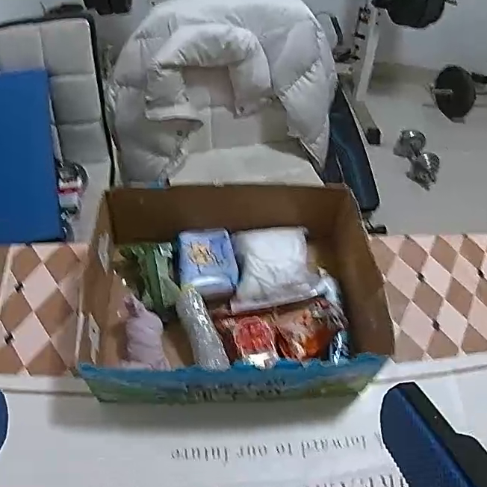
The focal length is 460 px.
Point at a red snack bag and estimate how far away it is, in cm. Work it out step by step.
Pixel: (306, 329)
Edges: (278, 341), (344, 317)
Apparent size = √((344 − 278)² + (341 − 317)²) = 70 px
Actual size ≈ 8.4 cm
Distance = focal length × actual size / apparent size = 460 × 8.4 / 70 = 55.2 cm
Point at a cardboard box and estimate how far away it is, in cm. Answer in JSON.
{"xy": [327, 211], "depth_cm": 61.5}
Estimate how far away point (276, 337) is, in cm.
54.0
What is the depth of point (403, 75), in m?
2.237
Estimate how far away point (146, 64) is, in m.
0.996
